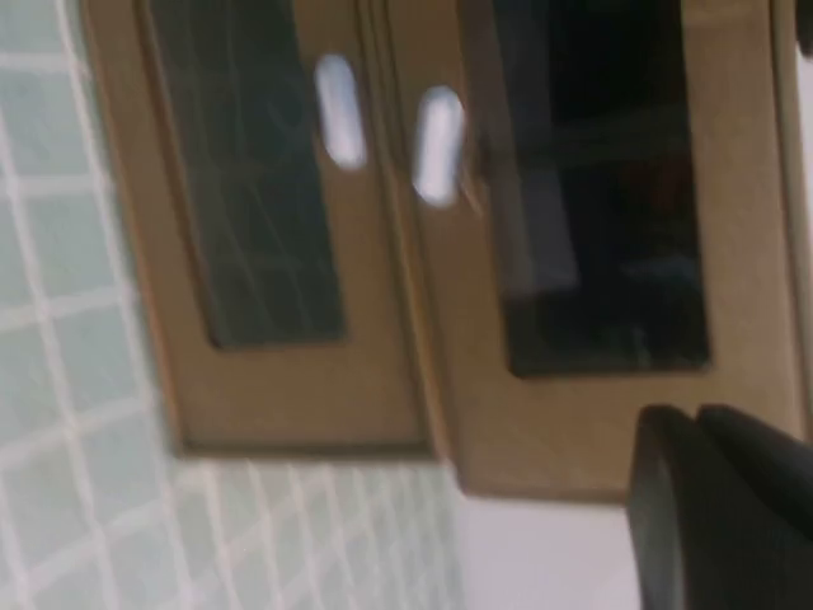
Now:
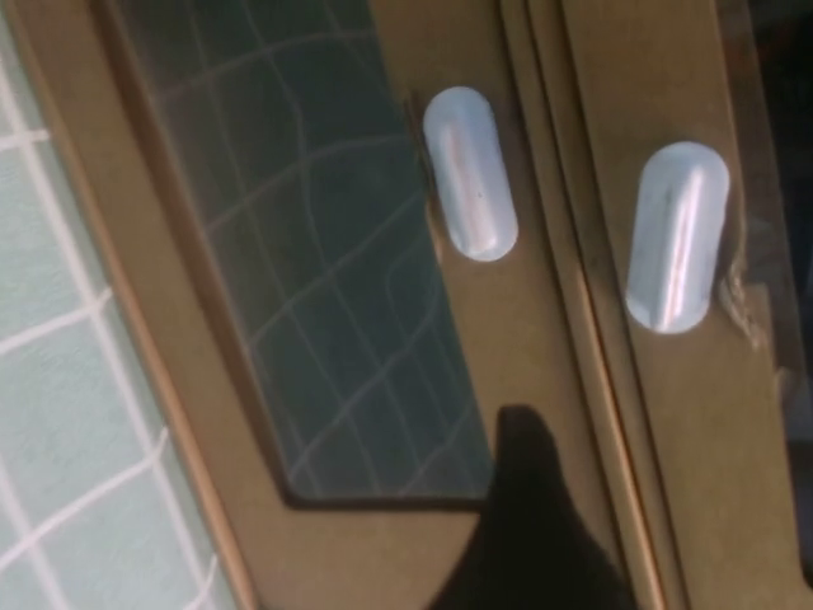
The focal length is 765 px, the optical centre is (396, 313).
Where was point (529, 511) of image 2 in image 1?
on the gripper
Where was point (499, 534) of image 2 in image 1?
on the gripper
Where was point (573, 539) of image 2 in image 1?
on the gripper
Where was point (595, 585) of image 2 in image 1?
on the gripper
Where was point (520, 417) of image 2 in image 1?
on the gripper
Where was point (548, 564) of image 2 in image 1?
on the gripper
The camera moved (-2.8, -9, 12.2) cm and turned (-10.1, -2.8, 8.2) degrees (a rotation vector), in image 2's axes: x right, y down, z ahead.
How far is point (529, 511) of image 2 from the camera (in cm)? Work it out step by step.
Same point in image 1: it moves with the camera, so can't triangulate
Estimated depth ≈ 7.9 cm
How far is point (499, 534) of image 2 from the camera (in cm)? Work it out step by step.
Same point in image 1: it moves with the camera, so can't triangulate
Estimated depth ≈ 7.4 cm
